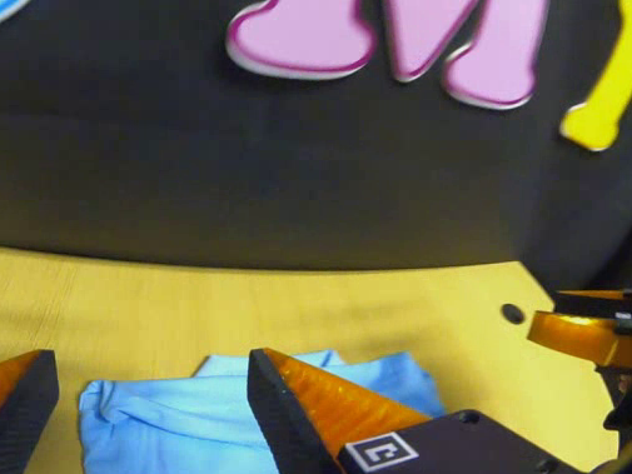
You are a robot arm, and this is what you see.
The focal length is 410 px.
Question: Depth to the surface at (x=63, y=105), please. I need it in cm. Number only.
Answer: 23

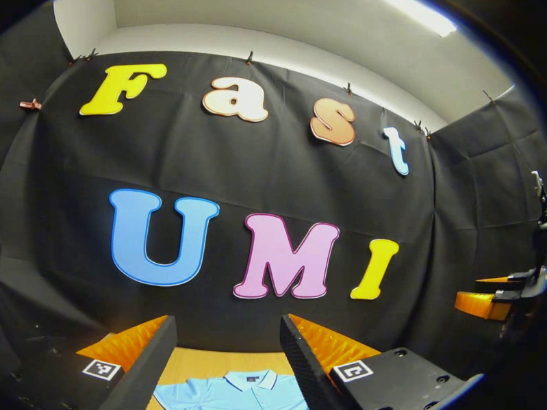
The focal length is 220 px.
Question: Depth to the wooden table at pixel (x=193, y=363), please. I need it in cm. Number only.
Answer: 51

